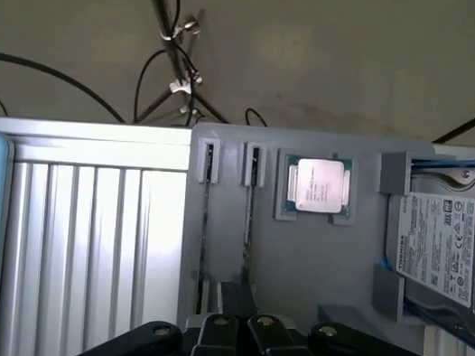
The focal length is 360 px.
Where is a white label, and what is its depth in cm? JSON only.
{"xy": [436, 223], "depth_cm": 23.0}
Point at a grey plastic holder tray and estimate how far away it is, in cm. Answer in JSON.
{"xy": [312, 259], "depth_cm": 29.5}
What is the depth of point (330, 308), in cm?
28.9
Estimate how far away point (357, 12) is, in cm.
119.4
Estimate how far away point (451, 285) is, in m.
0.213
